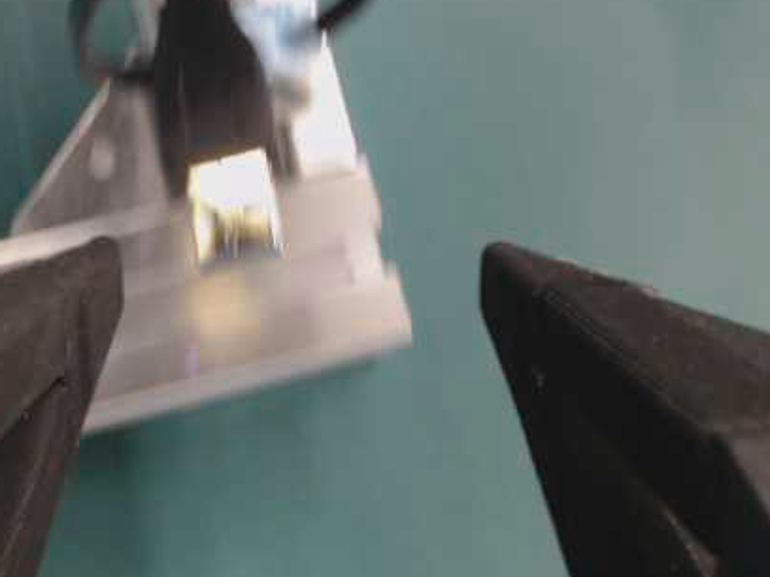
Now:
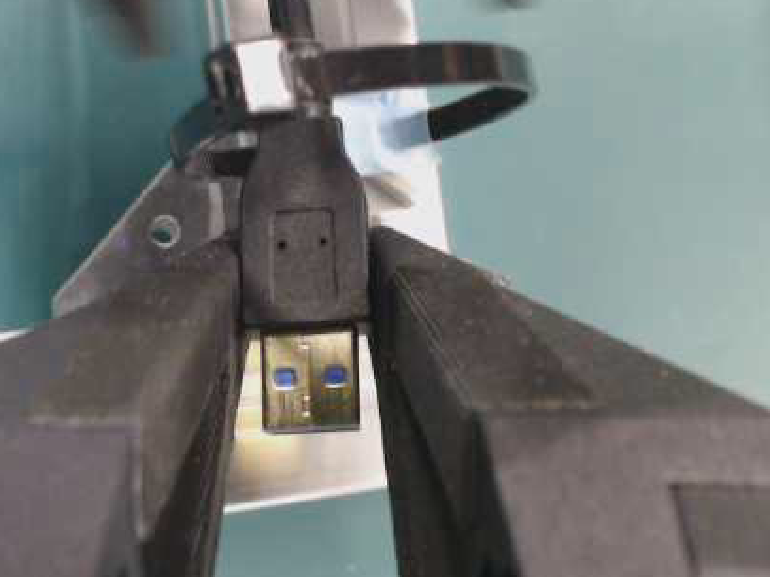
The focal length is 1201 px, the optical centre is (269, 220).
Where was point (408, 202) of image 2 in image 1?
[309, 101]
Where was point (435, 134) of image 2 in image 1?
[321, 29]
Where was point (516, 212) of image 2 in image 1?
[428, 118]
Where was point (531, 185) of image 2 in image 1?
[439, 93]
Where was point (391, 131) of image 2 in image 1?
[288, 38]
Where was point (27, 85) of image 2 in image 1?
out of view
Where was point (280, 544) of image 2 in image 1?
[252, 437]
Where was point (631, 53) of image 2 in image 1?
out of view
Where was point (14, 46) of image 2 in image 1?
out of view
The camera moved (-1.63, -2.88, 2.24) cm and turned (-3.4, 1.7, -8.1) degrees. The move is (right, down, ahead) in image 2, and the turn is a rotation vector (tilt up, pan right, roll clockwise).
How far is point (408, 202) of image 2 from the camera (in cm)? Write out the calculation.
In image 1: (309, 101)
Lens distortion: small
Without the rotation = (309, 101) rotated by (3.4, -1.7, 8.1) degrees = (295, 33)
Disparity in y = 33 - 202 = -169 px
Pixels from centre = 33 - 220 = -187 px
Depth = (focal length * move down - pixels from centre * move ahead) / disparity = (1201 * (-2.88) - (-187) * 2.24) / (-169) = (-3458.88 - (-418.88)) / (-169) = -3040 / (-169) = 18.0 cm
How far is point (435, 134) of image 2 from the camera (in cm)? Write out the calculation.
In image 1: (321, 29)
Lens distortion: small
Without the rotation = (321, 29) rotated by (3.4, -1.7, 8.1) degrees = (318, -38)
Disparity in y = -38 - 134 = -172 px
Pixels from centre = -38 - 220 = -258 px
Depth = (focal length * move down - pixels from centre * move ahead) / disparity = (1201 * (-2.88) - (-258) * 2.24) / (-172) = (-3458.88 - (-577.92)) / (-172) = -2880.96 / (-172) = 16.7 cm
